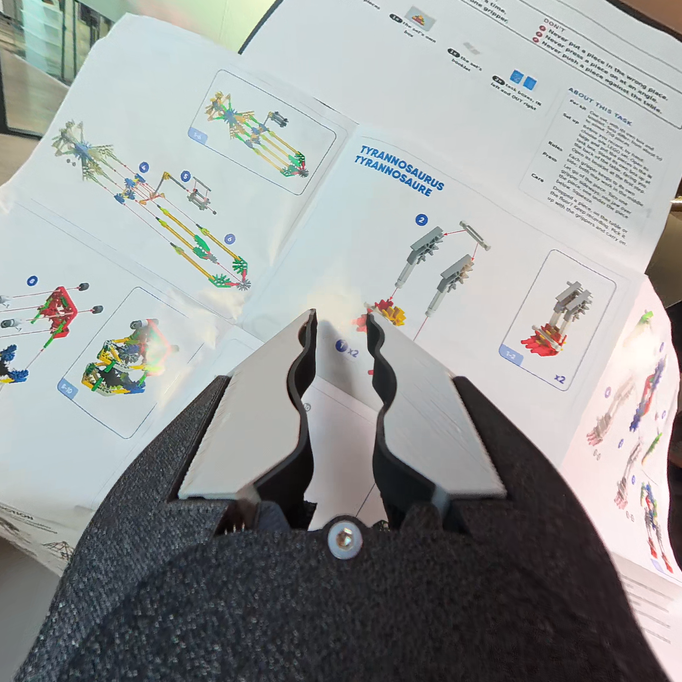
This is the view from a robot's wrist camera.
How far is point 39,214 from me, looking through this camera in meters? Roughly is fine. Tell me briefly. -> Point 39,214 sits about 0.20 m away.
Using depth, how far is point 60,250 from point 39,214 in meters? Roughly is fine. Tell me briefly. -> Around 0.03 m.
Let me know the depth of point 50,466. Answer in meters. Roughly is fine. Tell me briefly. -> I'd estimate 0.16 m.
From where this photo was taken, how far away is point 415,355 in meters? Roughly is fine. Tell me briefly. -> Close to 0.10 m.
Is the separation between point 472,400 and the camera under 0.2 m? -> yes
